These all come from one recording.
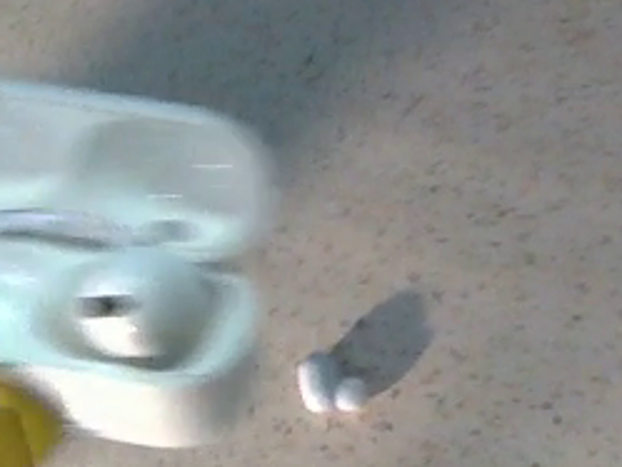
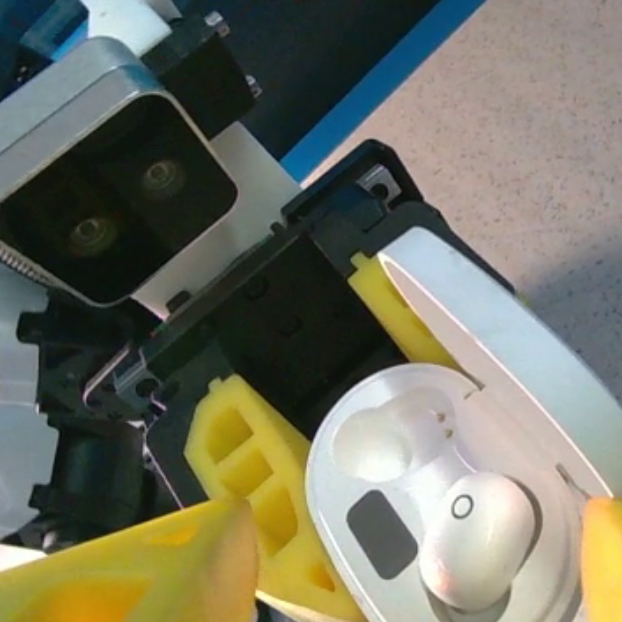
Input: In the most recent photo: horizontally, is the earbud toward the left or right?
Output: right
